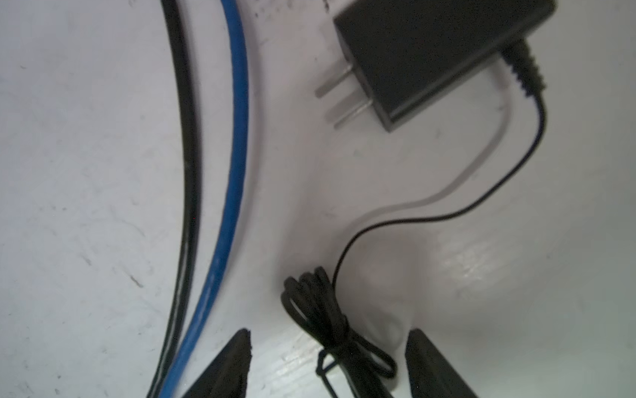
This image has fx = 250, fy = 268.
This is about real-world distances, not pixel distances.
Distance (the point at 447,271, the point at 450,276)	2 millimetres.
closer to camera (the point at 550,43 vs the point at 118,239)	The point at 550,43.
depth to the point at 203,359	128 millimetres.
